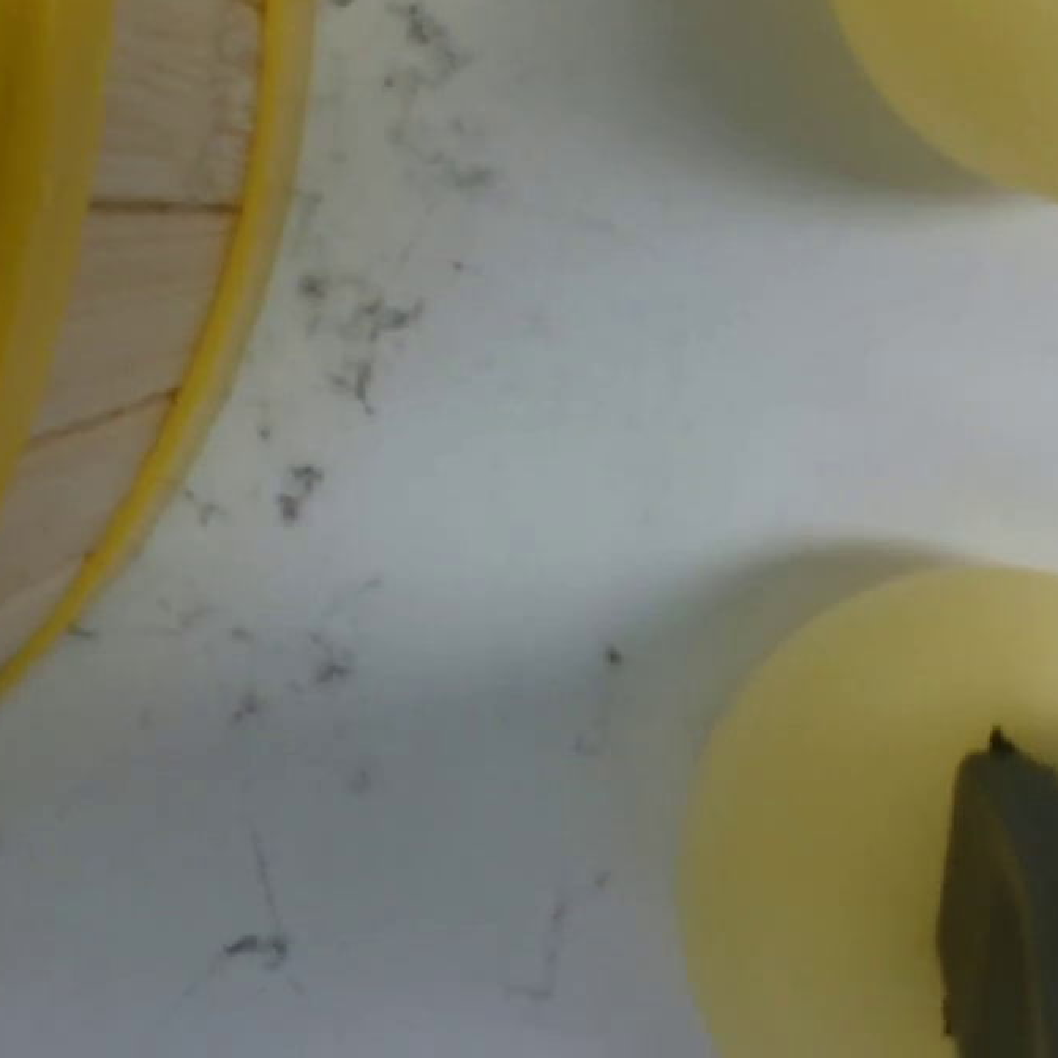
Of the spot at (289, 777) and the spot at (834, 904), the spot at (834, 904) is higher.
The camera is six inches above the table.
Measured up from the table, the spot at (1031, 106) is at one inch.
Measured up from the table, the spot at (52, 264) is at two inches.
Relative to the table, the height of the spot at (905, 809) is one inch.
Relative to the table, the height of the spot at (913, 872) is one inch.
